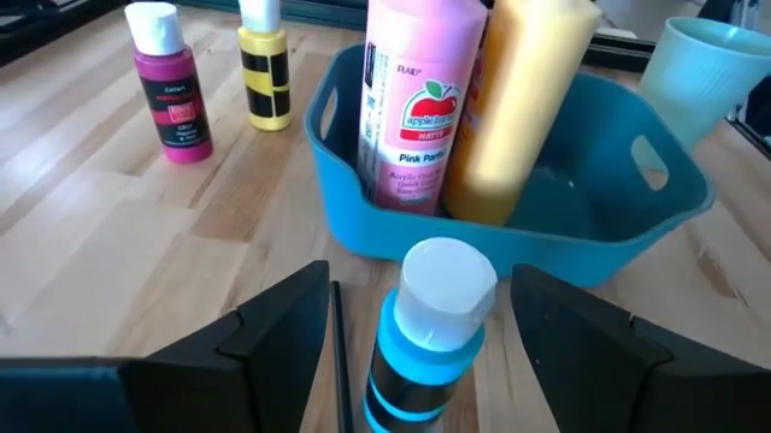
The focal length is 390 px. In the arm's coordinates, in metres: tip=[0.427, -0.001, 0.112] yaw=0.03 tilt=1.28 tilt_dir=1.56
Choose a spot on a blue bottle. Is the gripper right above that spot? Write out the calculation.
Blue bottle: at (429, 337)
Going straight down, the gripper lands at: (424, 287)
Offset right in the picture: about 0.002 m
Offset up in the picture: about -0.012 m
Picture right, in the arm's axes = (cos(yaw), sin(yaw)) = (cos(0.03), sin(0.03)) = (1.000, 0.030)
Picture up, in the arm's axes = (-sin(yaw), cos(yaw)) = (-0.030, 1.000)
Move = offset right * picture right + offset up * picture up = 0.002 * (1.000, 0.030) + (-0.012) * (-0.030, 1.000) = (0.002, -0.012) m
Target = tip + move = (0.427, -0.001) + (0.002, -0.012) = (0.429, -0.013) m
Distance to move = sqrt(0.002^2 + (-0.012)^2) = 0.012 m
Lined up (within 0.02 m)? 0.012 < 0.02, so yes
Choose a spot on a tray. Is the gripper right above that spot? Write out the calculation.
Tray: at (627, 229)
Going straight down, the gripper lands at: (424, 287)
Offset right in the picture: about 0.141 m
Offset up in the picture: about 0.109 m
Picture right, in the arm's axes = (cos(yaw), sin(yaw)) = (cos(0.03), sin(0.03)) = (1.000, 0.030)
Picture up, in the arm's axes = (-sin(yaw), cos(yaw)) = (-0.030, 1.000)
Move = offset right * picture right + offset up * picture up = 0.141 * (1.000, 0.030) + 0.109 * (-0.030, 1.000) = (0.138, 0.113) m
Target = tip + move = (0.427, -0.001) + (0.138, 0.113) = (0.565, 0.112) m
Distance to move = sqrt(0.138^2 + 0.113^2) = 0.178 m
Lined up (within 0.02 m)? 0.178 >= 0.02, so no
